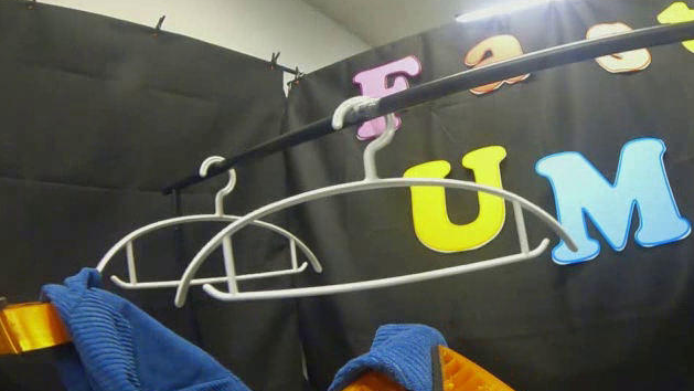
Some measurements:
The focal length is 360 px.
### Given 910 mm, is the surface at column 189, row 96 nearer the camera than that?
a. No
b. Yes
a

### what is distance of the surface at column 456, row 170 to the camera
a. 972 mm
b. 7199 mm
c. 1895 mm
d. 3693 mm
a

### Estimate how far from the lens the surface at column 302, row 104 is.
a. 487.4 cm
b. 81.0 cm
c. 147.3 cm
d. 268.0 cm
c

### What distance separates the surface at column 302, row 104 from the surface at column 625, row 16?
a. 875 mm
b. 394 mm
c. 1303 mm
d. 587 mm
c

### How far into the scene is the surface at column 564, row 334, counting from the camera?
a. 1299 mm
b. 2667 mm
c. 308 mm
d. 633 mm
d

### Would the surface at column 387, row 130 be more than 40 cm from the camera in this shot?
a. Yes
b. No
b

